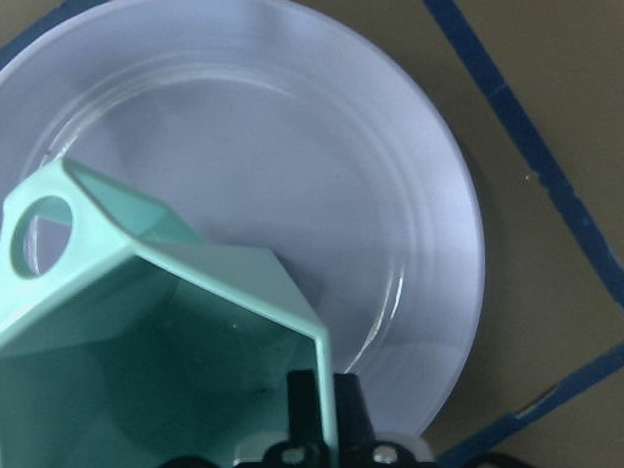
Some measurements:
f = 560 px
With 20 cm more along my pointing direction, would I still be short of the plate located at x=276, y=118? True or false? false
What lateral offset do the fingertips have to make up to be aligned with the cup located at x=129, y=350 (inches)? 2.7 in left
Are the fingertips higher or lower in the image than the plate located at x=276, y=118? lower
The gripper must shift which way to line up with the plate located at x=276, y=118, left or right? left
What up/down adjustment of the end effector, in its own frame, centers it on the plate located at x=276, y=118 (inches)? 3.3 in up
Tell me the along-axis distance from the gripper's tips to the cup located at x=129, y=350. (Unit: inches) 2.2 in
